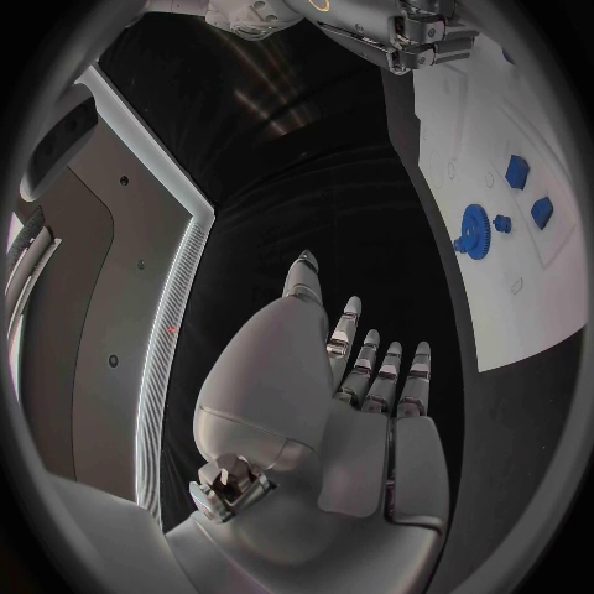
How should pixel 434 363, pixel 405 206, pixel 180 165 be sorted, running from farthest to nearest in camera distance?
1. pixel 180 165
2. pixel 405 206
3. pixel 434 363

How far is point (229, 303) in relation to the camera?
3.544 feet

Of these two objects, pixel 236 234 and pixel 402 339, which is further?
pixel 236 234

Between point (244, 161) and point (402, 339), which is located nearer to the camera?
point (402, 339)

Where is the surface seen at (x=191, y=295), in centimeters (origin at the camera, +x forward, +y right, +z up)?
(134.7, -96.4, 3.2)

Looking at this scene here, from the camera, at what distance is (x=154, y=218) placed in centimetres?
104.5

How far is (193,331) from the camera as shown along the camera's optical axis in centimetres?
114.8

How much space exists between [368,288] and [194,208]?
1.66 metres

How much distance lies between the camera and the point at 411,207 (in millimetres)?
692

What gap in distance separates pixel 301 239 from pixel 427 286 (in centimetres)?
68.0

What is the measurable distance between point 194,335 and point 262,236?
2.548 feet

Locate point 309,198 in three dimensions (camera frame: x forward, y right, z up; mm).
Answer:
(1031, 79, 530)

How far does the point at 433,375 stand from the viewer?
1.526 ft

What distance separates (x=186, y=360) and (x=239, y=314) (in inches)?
21.18

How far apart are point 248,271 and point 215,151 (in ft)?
3.03

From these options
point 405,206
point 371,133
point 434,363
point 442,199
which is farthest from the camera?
point 371,133

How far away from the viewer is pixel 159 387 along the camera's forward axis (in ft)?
2.95

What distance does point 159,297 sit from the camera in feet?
3.68

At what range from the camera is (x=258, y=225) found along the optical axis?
1203 mm

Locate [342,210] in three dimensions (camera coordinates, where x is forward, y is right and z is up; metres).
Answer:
(0.878, 0.248, 0.398)

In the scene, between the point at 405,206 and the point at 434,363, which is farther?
the point at 405,206

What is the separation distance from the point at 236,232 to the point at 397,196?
119.4 centimetres

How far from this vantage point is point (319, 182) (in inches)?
40.85
